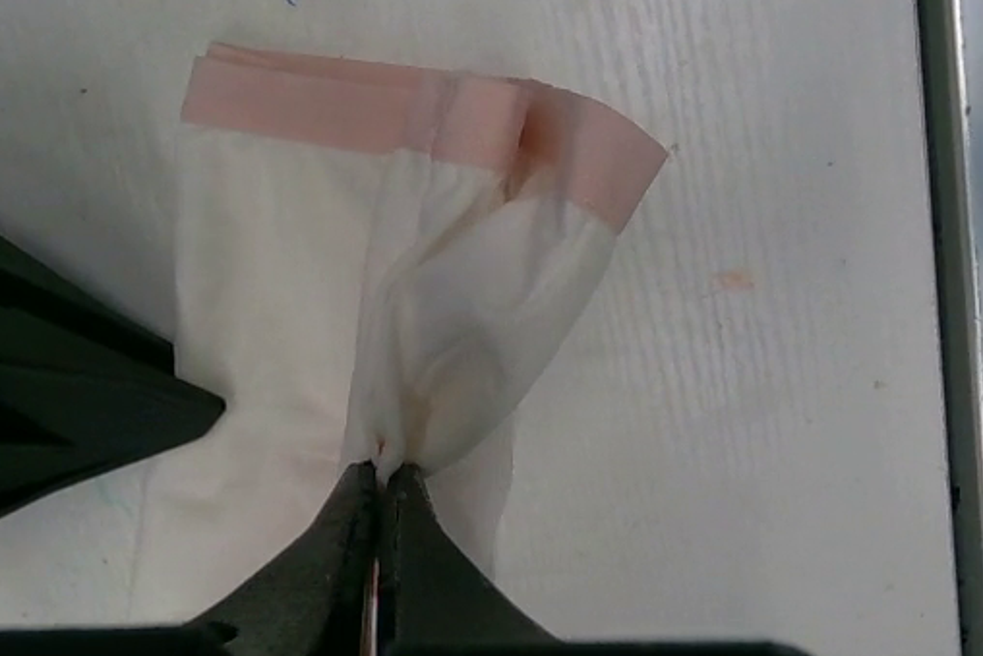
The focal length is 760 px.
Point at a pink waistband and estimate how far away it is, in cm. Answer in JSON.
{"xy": [364, 107], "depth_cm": 17.7}
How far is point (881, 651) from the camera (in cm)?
21.0
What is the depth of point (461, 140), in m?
0.147
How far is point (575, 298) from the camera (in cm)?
15.8
